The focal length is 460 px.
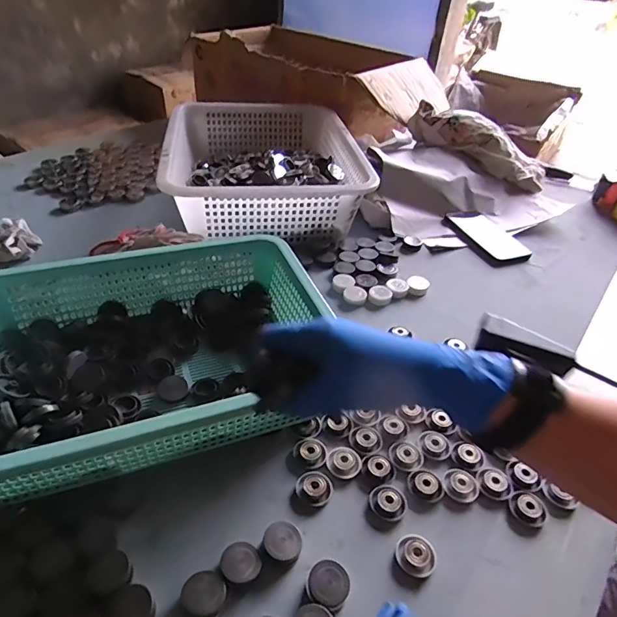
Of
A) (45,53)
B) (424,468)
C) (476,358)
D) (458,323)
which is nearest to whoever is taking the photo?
(476,358)

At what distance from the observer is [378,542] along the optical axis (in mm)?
403

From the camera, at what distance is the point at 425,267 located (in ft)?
2.481

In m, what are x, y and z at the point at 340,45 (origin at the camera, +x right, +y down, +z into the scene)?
(0.099, -0.823, 1.434)

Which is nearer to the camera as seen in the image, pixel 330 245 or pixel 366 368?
pixel 366 368

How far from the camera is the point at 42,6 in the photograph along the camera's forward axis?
2058 millimetres

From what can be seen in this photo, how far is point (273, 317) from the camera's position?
60.0cm

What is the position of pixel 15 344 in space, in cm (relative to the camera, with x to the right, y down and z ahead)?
(-33.2, 4.1, 51.8)

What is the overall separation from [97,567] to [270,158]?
68.4 cm

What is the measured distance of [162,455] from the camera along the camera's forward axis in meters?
0.415

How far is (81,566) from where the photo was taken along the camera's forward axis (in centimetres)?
36.0

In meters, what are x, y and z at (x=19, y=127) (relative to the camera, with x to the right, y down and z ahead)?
(-1.337, -0.840, 2.121)

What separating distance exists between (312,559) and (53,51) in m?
2.549

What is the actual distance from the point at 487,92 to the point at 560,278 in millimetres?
1477

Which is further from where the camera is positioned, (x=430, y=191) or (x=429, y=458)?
(x=430, y=191)

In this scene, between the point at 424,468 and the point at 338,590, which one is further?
the point at 424,468

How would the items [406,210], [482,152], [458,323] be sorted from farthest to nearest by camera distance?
1. [482,152]
2. [406,210]
3. [458,323]

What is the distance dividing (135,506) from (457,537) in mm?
306

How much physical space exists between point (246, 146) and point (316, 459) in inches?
32.05

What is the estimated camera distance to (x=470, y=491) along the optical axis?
1.452 feet

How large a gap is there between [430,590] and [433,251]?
560mm

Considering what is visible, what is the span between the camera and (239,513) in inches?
17.09

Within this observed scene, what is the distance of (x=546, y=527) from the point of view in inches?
16.60
